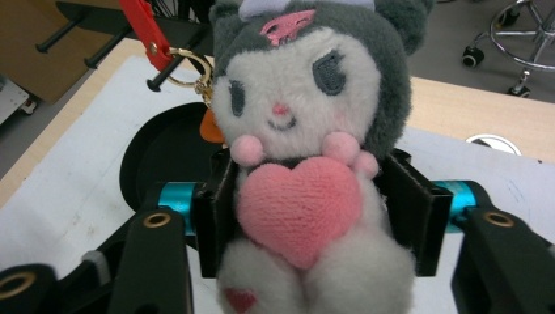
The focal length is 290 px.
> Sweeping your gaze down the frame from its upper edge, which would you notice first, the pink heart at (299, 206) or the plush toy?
The plush toy
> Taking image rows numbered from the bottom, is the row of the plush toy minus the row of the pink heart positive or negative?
Positive
